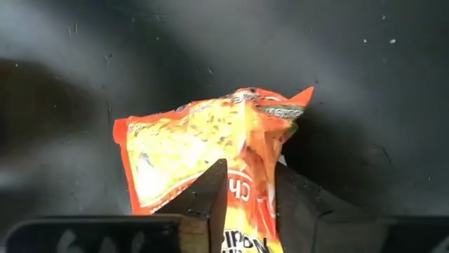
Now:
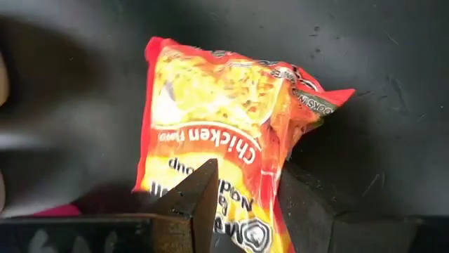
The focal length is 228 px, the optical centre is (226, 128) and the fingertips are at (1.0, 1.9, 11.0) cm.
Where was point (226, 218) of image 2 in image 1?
out of view
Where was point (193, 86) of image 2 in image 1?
[166, 147]
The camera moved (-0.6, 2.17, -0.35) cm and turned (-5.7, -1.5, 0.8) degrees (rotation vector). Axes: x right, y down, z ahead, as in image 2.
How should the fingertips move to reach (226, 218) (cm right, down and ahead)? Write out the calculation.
Same point in image 1: out of view, so can't triangulate
Estimated depth ≈ 11.2 cm
Right of the camera = (x - centre x) × depth / focal length = (226 - 226) × 11.2 / 228 = 0.0 cm
Down from the camera = (y - centre y) × depth / focal length = (218 - 128) × 11.2 / 228 = 4.4 cm
Offset = (right, down, depth) - fingertips = (0.0, 4.4, 11.2) - (1.0, 1.9, 11.0) = (-1.0, 2.5, 0.2) cm
Is that point where the fingertips would close? no
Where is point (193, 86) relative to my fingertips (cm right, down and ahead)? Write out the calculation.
Same point in image 1: (166, 147)
Lens distortion: small
Without the rotation = (166, 147) rotated by (5.7, 1.5, -0.8) degrees = (173, 125)
Parallax in y = 125 - 86 = 39 px
Pixels from centre = 125 - 128 = -3 px
Depth = (focal length × move down - pixels from centre × move ahead) / parallax = (228 × 2.17 - (-3) × (-0.35)) / 39 = (494.76 - 1.05) / 39 = 493.71 / 39 = 12.7 cm
Right of the camera = (x - centre x) × depth / focal length = (193 - 226) × 12.7 / 228 = -1.8 cm
Down from the camera = (y - centre y) × depth / focal length = (86 - 128) × 12.7 / 228 = -2.3 cm
Offset = (right, down, depth) - fingertips = (-1.8, -2.3, 12.7) - (1.0, 1.9, 11.0) = (-2.8, -4.2, 1.7) cm
Is that point where the fingertips would close? no
